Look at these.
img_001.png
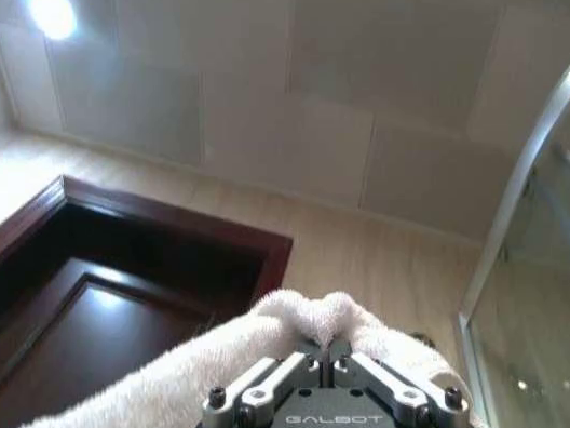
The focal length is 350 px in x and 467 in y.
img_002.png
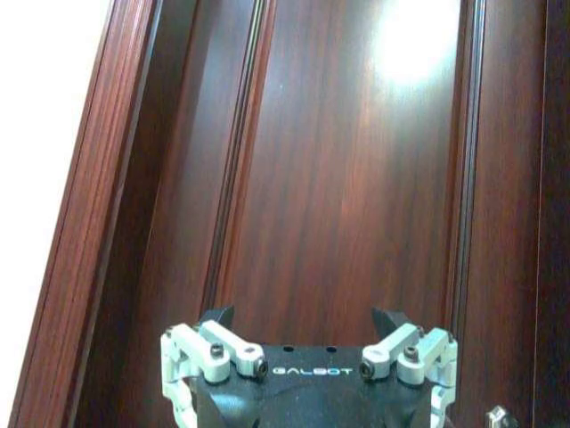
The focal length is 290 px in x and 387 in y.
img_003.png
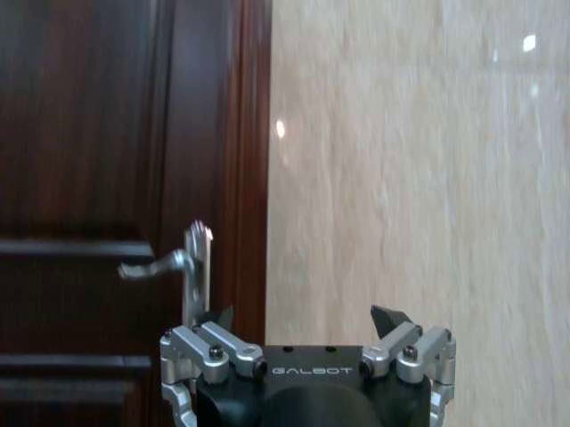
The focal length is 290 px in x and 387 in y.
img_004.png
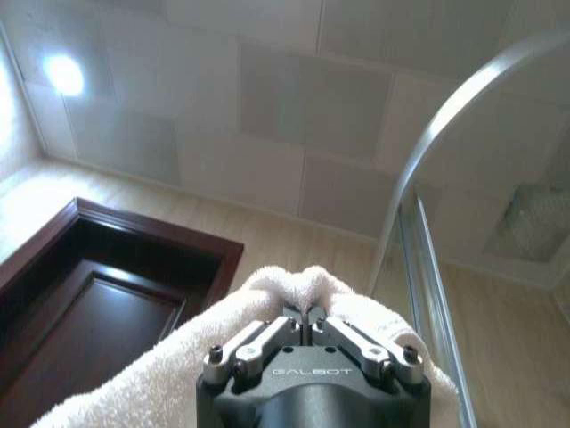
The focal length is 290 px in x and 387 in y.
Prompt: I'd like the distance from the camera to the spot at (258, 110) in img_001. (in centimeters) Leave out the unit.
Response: 111.2

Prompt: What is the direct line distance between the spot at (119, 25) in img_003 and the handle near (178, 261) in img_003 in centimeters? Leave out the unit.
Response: 31.5

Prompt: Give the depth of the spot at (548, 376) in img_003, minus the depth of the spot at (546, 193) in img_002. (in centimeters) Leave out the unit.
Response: -12.4

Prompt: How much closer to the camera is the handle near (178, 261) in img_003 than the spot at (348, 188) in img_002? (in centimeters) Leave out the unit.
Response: 6.8

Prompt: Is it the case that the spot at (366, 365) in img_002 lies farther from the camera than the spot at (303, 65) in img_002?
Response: nope

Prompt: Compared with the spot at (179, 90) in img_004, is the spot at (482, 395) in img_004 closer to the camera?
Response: yep

